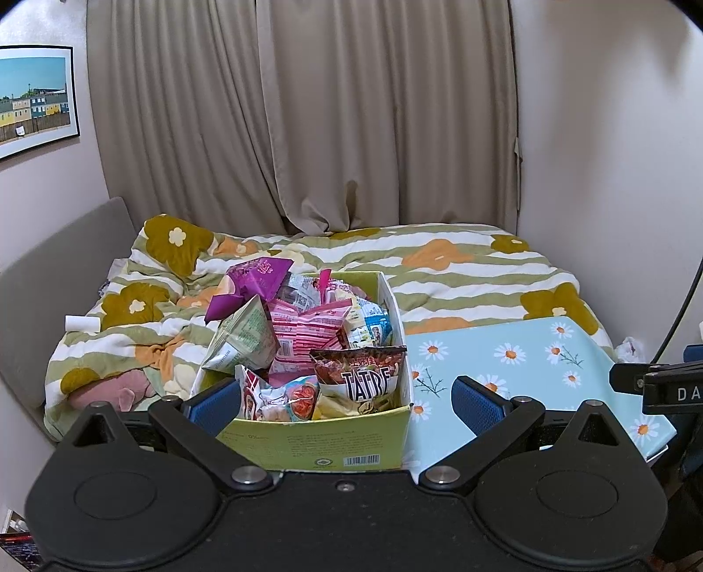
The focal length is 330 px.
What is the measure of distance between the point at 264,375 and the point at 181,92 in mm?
1486

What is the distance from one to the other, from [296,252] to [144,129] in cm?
103.3

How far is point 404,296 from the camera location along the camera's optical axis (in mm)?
1009

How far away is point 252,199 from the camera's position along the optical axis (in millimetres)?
1526

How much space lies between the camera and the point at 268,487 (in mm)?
57

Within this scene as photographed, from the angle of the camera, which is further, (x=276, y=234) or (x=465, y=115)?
(x=276, y=234)

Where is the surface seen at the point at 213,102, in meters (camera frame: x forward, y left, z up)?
(1.212, 0.609, 0.940)

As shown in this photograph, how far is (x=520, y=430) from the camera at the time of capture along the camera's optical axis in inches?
3.03

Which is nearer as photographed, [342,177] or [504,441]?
[504,441]

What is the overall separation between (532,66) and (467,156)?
0.60m

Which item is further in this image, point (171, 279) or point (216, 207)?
point (216, 207)

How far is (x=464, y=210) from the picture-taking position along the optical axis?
157.3 cm

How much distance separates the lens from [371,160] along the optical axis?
1.42 m

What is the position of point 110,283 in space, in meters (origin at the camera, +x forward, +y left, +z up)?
(1.065, 0.943, 0.087)

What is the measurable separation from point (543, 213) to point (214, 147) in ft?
5.25

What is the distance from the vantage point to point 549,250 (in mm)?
1298

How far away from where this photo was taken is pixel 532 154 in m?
1.27

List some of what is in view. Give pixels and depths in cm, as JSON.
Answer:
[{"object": "green cardboard box", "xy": [325, 445], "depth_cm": 33.1}, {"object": "purple bag", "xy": [255, 277], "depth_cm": 42.1}, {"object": "pink striped packet", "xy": [303, 335], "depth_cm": 38.5}, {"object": "light blue daisy-print table", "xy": [519, 357], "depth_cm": 51.8}, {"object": "white tube", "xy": [81, 324], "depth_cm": 80.1}, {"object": "pale green bag", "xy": [242, 339], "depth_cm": 39.6}]
